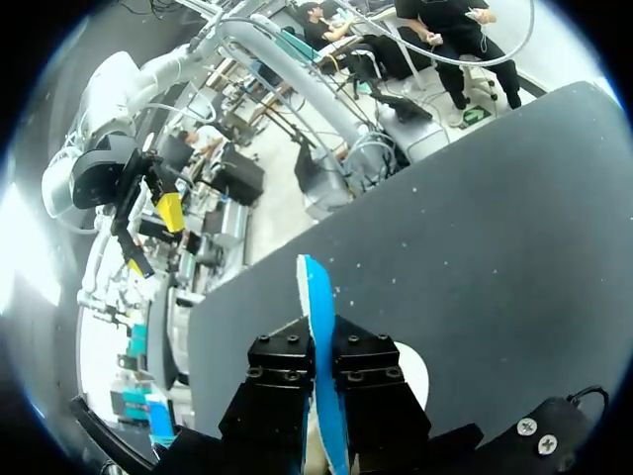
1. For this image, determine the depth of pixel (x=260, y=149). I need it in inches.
It's roughly 108.8 in from the lens.
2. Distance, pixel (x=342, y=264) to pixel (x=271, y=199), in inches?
Just about 72.5 in.
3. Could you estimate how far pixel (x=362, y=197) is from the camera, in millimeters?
About 252 mm from the camera.
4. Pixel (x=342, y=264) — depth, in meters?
Looks like 0.236 m.
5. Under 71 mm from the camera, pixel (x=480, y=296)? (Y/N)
N
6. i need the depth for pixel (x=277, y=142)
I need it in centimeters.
Maybe 246.0 cm.
